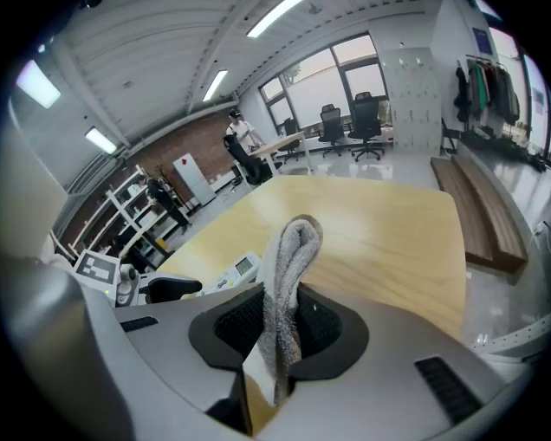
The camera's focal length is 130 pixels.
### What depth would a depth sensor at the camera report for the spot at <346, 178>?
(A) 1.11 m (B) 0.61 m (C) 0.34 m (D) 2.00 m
(C)

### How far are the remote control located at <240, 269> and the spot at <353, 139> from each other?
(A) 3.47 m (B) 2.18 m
(A)

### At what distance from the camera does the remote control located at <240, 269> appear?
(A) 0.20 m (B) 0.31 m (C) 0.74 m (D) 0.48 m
(A)

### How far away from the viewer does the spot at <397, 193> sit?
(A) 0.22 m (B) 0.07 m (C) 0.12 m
(A)

